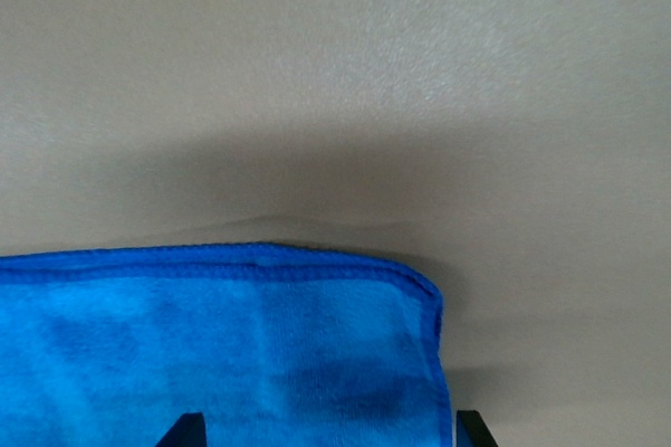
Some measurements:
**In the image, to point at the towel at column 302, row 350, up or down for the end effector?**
Up

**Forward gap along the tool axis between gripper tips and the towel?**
0.3 inches

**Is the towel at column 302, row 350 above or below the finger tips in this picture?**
Above

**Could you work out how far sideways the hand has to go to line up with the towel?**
Left 0.5 inches

